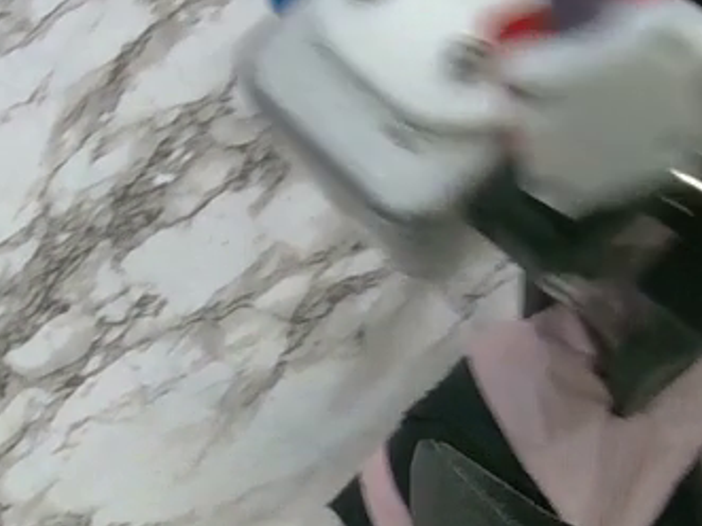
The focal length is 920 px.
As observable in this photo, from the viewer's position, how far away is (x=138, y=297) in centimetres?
35.8

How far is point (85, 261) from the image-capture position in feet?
1.215

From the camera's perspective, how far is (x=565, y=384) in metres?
0.259

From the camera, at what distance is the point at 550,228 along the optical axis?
4.78 inches

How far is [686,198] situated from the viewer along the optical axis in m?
0.160

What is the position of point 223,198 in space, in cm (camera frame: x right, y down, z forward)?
(-5.2, -2.6, 37.2)

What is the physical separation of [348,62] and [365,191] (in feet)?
0.057

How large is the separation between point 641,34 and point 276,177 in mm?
269

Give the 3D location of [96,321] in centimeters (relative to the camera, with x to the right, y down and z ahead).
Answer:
(-10.2, 2.3, 35.6)

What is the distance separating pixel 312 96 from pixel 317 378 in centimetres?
21.4

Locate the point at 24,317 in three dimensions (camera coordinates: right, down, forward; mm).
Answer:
(-134, 22, 363)

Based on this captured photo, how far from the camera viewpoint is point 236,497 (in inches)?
12.34

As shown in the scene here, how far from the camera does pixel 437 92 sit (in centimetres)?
12.0

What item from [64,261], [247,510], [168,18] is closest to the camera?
[247,510]

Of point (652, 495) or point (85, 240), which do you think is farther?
point (85, 240)

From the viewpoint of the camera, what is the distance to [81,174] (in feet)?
1.284

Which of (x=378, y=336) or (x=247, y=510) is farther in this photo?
(x=378, y=336)

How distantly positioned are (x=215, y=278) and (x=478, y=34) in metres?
0.247

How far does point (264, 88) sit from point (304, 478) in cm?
21.0

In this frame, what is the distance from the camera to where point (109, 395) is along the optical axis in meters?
0.340

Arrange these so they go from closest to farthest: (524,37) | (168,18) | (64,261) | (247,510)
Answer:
(524,37) → (247,510) → (64,261) → (168,18)

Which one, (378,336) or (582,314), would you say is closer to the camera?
(582,314)

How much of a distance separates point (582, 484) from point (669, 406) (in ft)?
0.138
